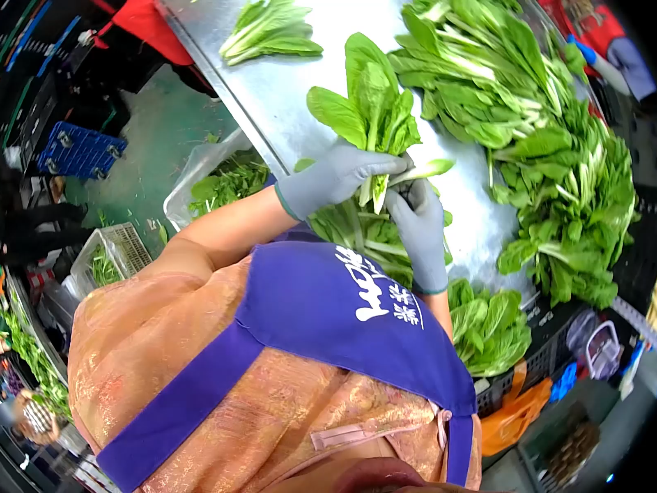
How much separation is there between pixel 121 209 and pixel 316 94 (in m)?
1.772

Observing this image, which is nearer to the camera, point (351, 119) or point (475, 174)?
point (351, 119)

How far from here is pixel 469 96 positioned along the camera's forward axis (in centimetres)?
32.9

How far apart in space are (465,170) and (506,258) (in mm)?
225

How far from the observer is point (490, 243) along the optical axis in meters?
0.485

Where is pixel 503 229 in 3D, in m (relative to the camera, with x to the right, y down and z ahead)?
(0.403, -0.038, 0.478)

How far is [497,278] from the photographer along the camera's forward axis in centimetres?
50.3

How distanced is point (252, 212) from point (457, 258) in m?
0.423

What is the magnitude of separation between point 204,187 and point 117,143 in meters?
0.964

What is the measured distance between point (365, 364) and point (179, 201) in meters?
1.091

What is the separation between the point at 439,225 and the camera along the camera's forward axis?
0.308 m

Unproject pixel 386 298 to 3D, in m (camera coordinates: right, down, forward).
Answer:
(0.062, 0.054, 0.259)

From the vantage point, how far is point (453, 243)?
48.7 centimetres

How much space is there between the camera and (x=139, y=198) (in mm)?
1297

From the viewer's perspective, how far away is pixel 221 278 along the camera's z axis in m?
0.164

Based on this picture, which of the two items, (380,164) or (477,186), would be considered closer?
(380,164)

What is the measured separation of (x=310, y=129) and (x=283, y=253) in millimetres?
316

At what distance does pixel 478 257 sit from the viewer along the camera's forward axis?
1.621 feet

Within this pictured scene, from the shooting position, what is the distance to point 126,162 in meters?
1.230

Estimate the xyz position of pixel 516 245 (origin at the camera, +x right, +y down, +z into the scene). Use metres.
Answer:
(0.439, -0.001, 0.467)
